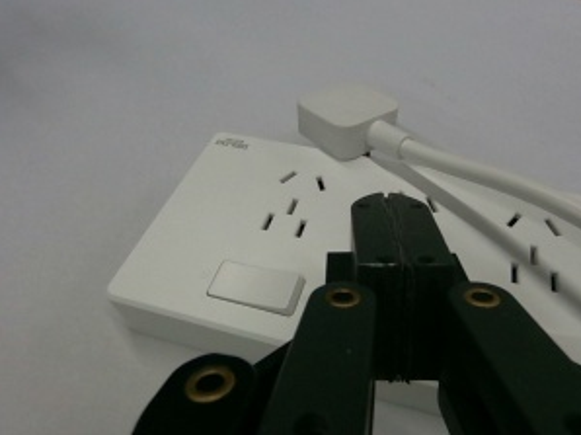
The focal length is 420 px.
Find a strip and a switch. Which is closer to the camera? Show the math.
Strip: pixel (231, 209), depth ≈ 15.8 cm
Switch: pixel (250, 289), depth ≈ 13.6 cm
Compare the depths: 13.6 < 15.8
Closer to the camera: switch
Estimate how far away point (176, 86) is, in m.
0.25
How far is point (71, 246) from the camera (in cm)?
17.7
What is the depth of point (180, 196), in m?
0.16
